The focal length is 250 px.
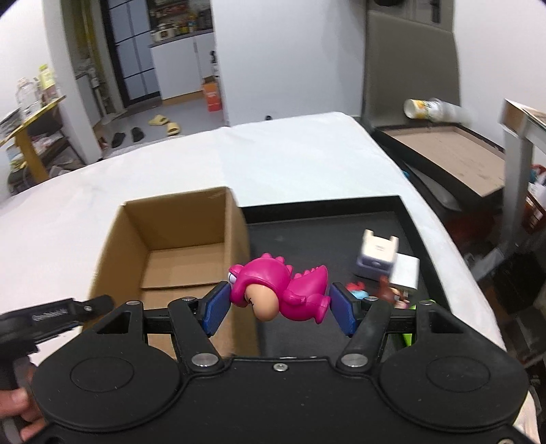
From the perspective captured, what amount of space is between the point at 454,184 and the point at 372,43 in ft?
1.636

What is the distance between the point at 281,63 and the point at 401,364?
1.618 metres

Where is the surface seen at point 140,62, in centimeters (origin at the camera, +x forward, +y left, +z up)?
(232.5, 175.7, 204.7)

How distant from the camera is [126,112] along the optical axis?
99.93 inches

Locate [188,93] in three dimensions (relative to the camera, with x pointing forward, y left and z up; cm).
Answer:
(236.4, 100.2, 144.3)

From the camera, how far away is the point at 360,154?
0.491m

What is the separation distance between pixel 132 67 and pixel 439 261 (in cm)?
358.0

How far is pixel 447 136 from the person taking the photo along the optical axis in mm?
624

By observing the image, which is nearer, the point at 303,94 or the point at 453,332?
the point at 453,332

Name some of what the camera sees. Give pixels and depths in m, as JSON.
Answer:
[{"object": "box", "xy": [171, 239], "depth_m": 0.312}, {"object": "tipped cup", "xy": [427, 108], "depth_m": 0.628}, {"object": "white toy block", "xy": [377, 254], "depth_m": 0.266}, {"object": "white card", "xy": [406, 272], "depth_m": 0.270}, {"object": "tray", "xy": [324, 212], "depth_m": 0.362}]

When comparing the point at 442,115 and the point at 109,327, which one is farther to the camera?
the point at 442,115

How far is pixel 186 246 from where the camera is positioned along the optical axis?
326mm

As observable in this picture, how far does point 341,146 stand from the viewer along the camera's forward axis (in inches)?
20.50

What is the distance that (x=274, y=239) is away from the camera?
1.139 feet

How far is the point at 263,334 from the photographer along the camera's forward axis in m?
0.257

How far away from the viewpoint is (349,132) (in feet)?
1.856

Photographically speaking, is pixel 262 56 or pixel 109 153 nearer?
pixel 262 56

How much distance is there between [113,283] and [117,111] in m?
3.417
